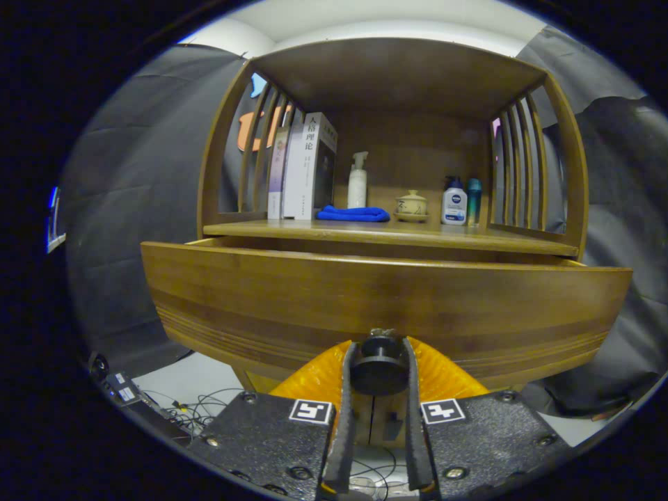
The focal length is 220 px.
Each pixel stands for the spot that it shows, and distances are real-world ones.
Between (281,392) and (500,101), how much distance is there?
63.8 cm

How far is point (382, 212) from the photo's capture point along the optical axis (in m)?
0.417

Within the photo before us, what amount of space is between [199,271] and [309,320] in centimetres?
10.2

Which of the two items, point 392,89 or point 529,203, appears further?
point 392,89

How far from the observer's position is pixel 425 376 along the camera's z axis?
83mm

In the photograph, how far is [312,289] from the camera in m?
0.138

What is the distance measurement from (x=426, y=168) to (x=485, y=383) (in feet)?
1.770

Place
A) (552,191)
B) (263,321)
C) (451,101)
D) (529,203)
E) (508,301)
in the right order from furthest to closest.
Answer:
(552,191), (451,101), (529,203), (263,321), (508,301)

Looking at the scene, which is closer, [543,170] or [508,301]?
[508,301]

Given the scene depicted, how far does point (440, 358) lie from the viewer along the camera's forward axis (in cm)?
9.7

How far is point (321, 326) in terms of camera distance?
142 millimetres

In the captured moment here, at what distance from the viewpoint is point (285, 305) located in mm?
144

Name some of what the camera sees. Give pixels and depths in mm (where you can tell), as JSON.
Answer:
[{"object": "pump bottle", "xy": [357, 182], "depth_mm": 505}, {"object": "lidded cup", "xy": [411, 204], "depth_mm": 456}, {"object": "books", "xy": [300, 168], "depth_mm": 417}, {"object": "drawer", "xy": [384, 305], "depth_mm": 130}, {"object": "cabinet", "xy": [391, 76]}]

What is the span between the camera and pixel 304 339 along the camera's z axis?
14.7 centimetres

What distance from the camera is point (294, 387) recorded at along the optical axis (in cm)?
8.2

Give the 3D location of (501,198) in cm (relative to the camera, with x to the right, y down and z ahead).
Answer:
(38.3, -14.6, 40.4)

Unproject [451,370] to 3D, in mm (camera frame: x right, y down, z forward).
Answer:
(53, 68, 82)

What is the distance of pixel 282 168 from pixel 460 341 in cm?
45.4
